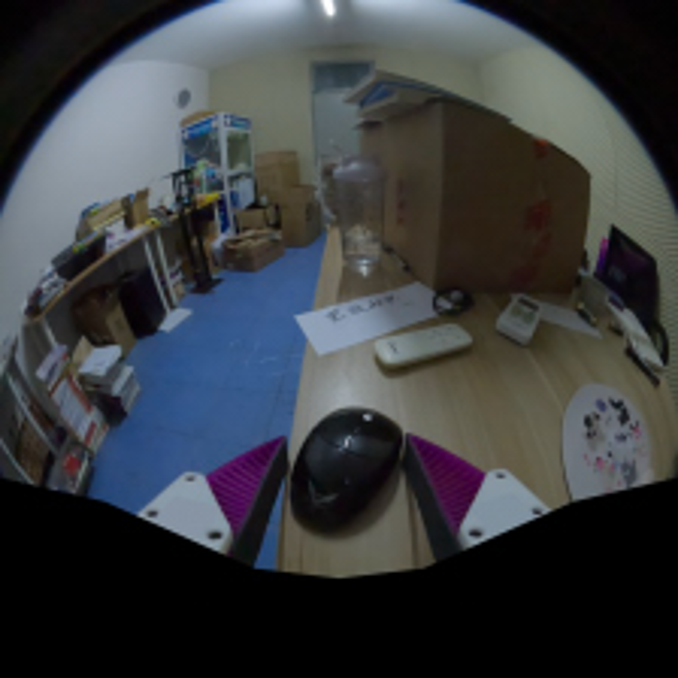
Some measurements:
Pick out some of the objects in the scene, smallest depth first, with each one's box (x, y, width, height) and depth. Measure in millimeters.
small white device: [457, 469, 91, 79]; 68 mm
small white device: [139, 472, 94, 82]; 69 mm
white remote control: [375, 324, 97, 45]; 278 mm
small white device: [496, 297, 43, 48]; 308 mm
large cardboard box: [360, 100, 230, 194]; 310 mm
white paper sheet: [297, 281, 139, 73]; 339 mm
clear plastic pitcher: [333, 157, 51, 115]; 372 mm
large cardboard box: [224, 233, 61, 39]; 2320 mm
large cardboard box: [254, 151, 46, 52]; 2547 mm
large cardboard box: [281, 185, 40, 63]; 2816 mm

